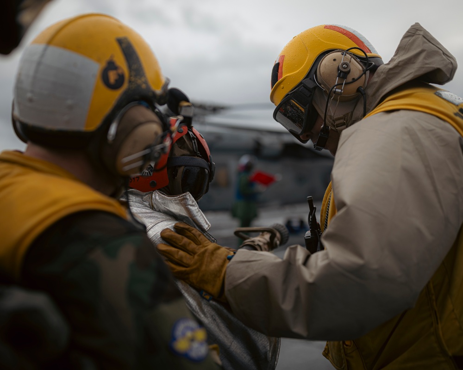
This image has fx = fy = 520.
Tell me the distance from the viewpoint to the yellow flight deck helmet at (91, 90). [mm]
740
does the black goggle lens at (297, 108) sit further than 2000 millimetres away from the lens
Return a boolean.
False
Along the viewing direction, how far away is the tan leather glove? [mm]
949
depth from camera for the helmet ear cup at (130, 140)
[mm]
764
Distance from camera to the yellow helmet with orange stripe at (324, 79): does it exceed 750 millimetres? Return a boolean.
True
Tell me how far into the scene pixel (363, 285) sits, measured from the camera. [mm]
823
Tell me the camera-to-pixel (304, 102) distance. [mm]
1163
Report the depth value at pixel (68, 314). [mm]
659
